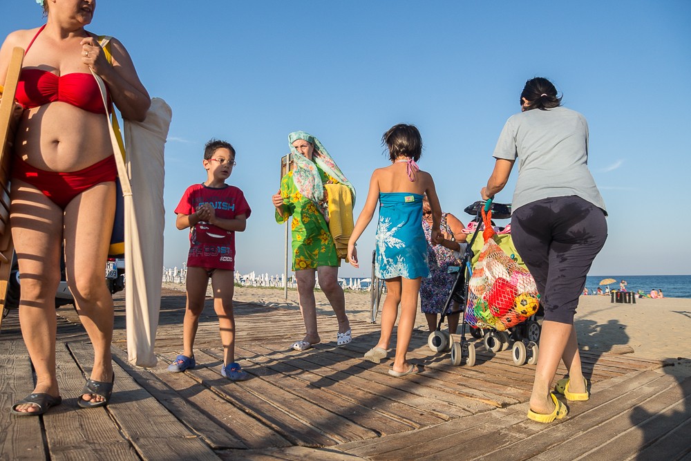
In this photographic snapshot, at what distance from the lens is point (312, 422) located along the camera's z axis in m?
2.57

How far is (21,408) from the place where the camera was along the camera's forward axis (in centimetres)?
234

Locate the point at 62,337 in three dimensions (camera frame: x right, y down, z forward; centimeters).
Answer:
(-311, 118, 549)

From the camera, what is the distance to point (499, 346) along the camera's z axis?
4.93m

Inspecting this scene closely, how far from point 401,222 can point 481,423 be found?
1.85m

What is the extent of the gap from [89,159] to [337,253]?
3.10 metres

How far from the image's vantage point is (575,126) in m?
2.95

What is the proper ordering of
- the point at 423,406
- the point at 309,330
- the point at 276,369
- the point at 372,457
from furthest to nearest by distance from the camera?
the point at 309,330 > the point at 276,369 > the point at 423,406 > the point at 372,457

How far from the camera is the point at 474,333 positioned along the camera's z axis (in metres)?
5.54

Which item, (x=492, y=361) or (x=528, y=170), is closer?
(x=528, y=170)

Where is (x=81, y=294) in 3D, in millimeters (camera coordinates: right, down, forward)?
(-1317, 318, 2498)

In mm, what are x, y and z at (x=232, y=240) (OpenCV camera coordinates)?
(-889, 76, 3934)

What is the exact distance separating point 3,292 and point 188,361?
5.48 ft

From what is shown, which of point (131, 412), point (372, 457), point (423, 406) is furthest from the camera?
point (423, 406)

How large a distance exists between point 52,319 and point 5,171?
0.77 meters

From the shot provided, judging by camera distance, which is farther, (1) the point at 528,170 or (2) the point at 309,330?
(2) the point at 309,330

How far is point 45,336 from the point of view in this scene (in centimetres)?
251

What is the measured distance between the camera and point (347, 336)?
17.8ft

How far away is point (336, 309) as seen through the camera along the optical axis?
17.6 feet

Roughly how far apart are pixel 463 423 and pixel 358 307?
34.6ft

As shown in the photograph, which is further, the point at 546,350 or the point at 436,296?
the point at 436,296

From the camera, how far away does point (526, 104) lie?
3.14m

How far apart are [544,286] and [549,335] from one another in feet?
1.23
